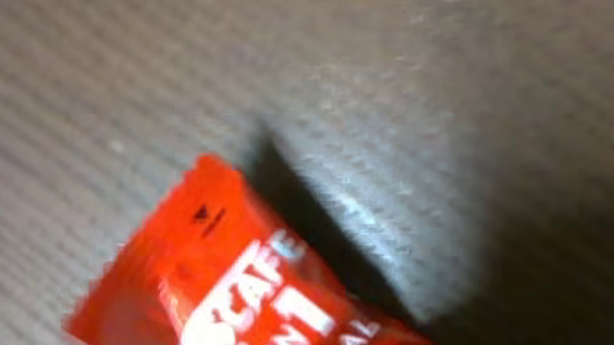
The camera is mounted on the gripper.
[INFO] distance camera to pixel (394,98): 94 mm
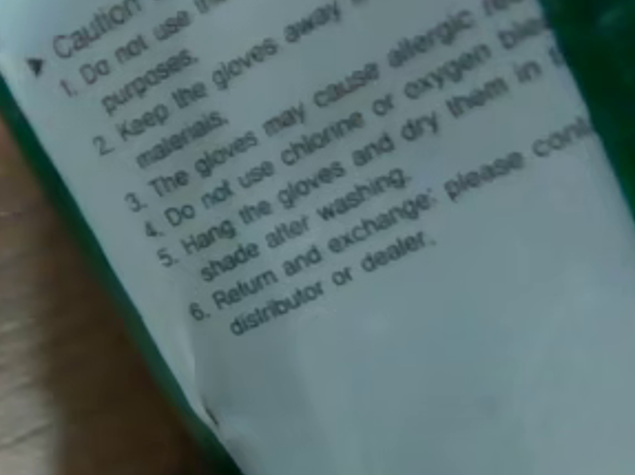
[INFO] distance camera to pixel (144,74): 71 mm
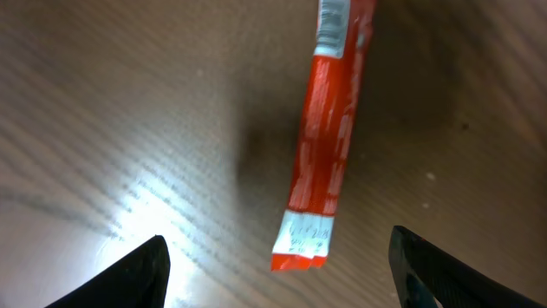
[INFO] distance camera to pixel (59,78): 142 mm
